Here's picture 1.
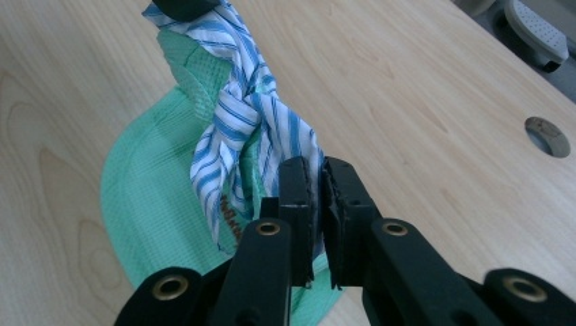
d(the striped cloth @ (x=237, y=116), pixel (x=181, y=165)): 10.0 centimeters
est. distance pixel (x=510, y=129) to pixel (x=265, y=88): 28.0 centimeters
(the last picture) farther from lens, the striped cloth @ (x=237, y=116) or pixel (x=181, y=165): Pixel (x=181, y=165)
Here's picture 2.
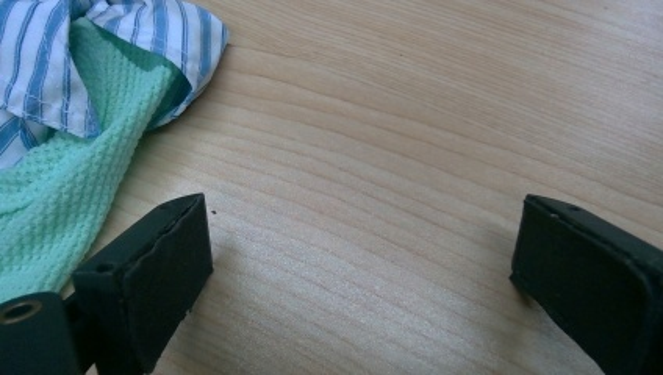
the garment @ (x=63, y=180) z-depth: 9.7 centimeters
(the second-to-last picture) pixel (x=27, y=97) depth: 19.9 centimeters
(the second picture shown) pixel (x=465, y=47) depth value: 13.9 centimeters
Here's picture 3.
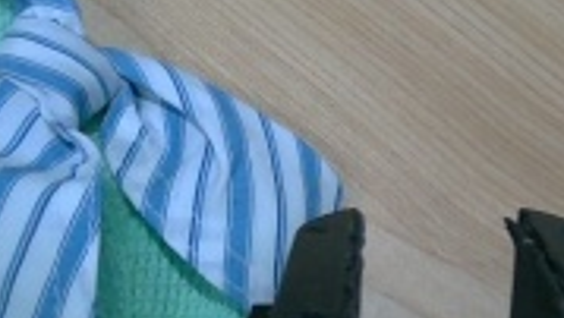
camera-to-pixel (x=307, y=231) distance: 9.5 centimeters
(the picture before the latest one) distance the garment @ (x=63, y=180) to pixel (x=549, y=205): 12.7 centimeters
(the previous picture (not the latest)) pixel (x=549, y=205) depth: 7.4 centimeters
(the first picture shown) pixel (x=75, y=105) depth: 20.4 centimeters
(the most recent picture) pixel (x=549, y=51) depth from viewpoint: 16.9 centimeters
